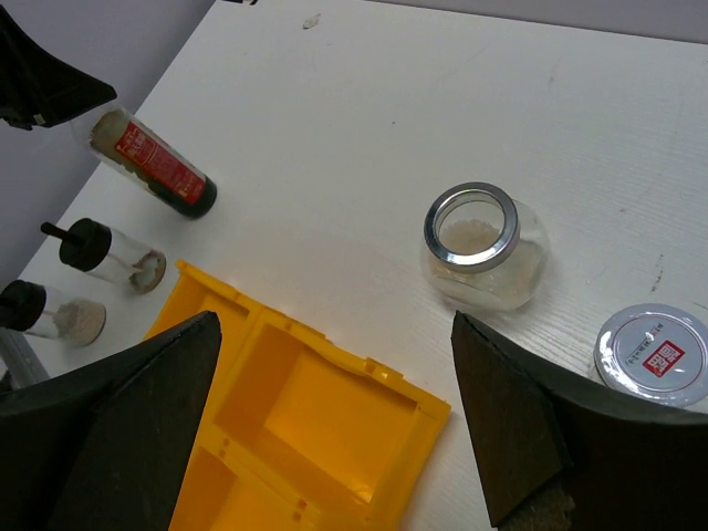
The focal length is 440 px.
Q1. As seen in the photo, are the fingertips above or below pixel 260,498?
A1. above

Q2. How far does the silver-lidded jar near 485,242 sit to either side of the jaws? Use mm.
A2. 99 to the right

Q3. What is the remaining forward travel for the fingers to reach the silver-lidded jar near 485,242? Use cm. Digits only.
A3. 13.0

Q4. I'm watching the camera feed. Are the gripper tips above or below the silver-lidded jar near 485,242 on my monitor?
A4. below

